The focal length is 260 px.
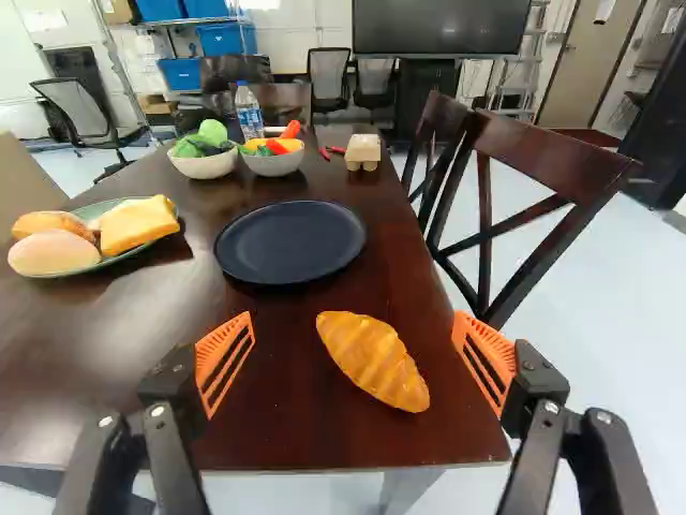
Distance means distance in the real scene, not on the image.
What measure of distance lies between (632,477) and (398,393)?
0.529 ft

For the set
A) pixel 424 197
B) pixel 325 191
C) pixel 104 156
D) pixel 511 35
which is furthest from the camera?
pixel 104 156

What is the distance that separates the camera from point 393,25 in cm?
248.6

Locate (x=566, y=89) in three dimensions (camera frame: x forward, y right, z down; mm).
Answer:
(3424, 2960, -2465)

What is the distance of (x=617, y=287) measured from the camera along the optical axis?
138.4cm

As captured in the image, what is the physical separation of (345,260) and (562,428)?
0.32 m

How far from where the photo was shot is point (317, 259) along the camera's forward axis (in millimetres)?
406

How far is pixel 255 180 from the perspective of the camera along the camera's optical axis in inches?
26.11

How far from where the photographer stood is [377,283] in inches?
14.57

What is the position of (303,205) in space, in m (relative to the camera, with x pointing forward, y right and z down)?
(0.534, -0.102, -0.130)

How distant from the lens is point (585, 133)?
3.47 meters

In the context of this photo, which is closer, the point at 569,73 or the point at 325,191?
the point at 325,191

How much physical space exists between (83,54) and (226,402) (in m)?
5.49

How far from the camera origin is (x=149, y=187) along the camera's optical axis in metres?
0.64

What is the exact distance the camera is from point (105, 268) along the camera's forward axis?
39.9 centimetres

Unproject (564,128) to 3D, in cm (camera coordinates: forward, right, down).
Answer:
(366.6, 310.9, -204.9)

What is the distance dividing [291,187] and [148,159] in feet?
1.82

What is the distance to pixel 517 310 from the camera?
125.8cm

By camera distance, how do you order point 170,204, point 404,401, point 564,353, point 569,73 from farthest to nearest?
1. point 569,73
2. point 564,353
3. point 170,204
4. point 404,401

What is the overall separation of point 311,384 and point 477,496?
815 millimetres

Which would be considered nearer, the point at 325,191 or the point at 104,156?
the point at 325,191

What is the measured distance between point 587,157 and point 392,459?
495 mm

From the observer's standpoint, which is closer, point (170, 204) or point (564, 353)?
point (170, 204)
